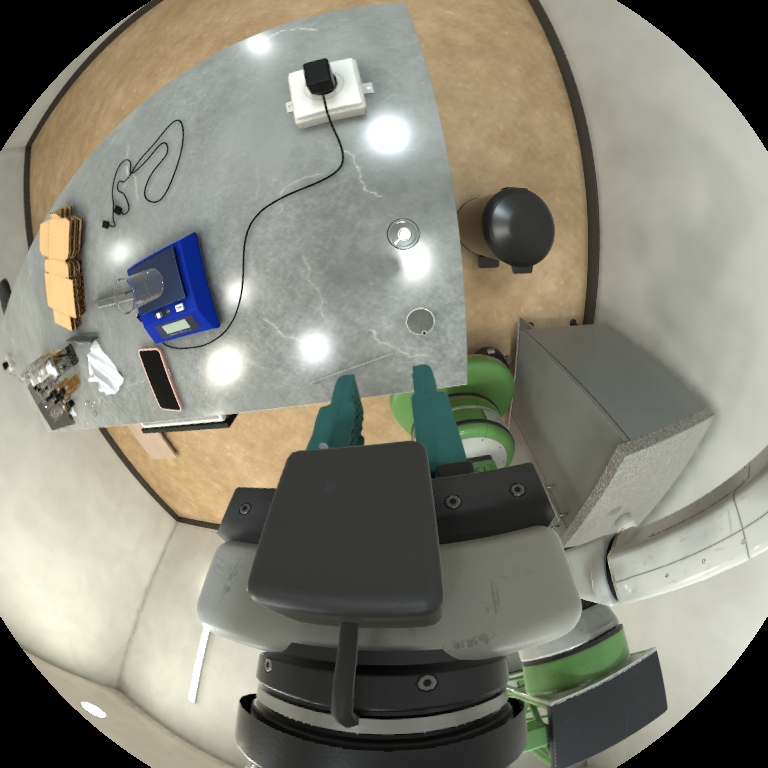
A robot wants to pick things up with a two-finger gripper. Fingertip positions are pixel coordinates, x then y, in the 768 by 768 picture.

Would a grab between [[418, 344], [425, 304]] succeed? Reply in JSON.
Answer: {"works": true}

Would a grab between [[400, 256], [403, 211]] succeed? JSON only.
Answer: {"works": true}

